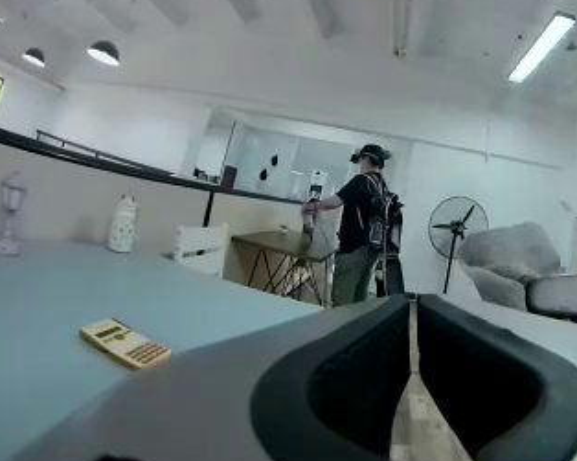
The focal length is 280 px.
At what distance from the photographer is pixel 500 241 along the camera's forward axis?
151mm

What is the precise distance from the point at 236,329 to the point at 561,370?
66.3 cm

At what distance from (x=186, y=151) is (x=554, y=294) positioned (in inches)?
198.44

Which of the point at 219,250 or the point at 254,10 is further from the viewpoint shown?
the point at 254,10

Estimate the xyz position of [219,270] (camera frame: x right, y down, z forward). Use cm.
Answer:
(-34.6, 20.4, 151.9)

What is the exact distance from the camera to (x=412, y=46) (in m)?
2.883

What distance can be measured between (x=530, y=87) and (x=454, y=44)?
1373 mm

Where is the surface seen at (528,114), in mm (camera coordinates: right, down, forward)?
(3325, -1564, 2686)

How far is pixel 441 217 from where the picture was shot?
3.088 meters

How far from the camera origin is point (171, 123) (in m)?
4.697

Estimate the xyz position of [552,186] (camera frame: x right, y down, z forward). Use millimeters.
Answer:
(3595, -434, 2673)

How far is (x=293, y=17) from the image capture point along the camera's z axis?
356.6 cm

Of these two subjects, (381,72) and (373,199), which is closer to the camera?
(373,199)

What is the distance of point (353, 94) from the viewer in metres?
3.613

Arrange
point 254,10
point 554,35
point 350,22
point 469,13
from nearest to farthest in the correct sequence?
point 554,35 < point 469,13 < point 350,22 < point 254,10

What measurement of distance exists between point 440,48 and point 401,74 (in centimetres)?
68.9

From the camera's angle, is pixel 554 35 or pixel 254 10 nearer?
pixel 554 35

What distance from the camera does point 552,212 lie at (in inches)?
106.50

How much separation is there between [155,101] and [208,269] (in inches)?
180.55

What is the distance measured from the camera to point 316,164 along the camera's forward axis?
16.816 feet

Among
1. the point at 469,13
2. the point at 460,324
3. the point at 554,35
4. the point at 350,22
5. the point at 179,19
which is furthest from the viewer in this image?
the point at 179,19

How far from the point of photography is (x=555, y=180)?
104.01 inches

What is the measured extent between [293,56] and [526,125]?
12.436 ft
